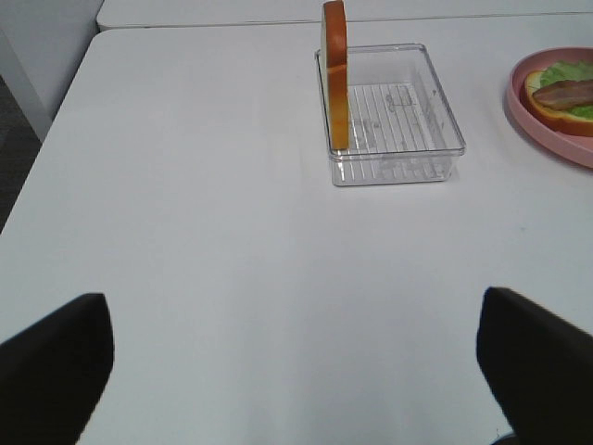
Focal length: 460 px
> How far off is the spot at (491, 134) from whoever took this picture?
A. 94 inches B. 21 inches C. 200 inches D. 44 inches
B
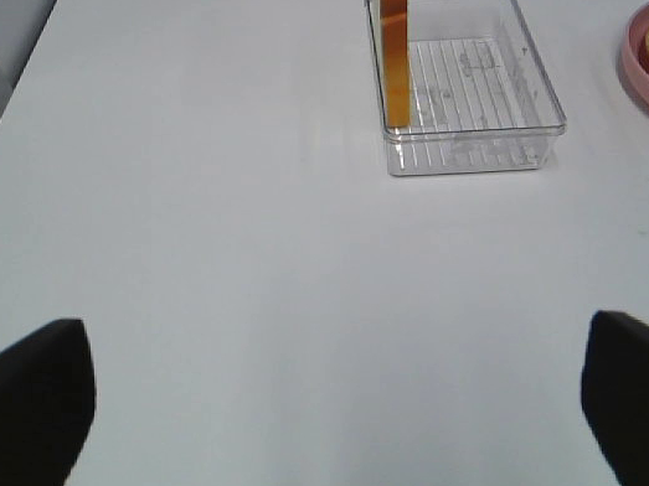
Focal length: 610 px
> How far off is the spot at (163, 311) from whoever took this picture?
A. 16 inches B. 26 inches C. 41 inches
A
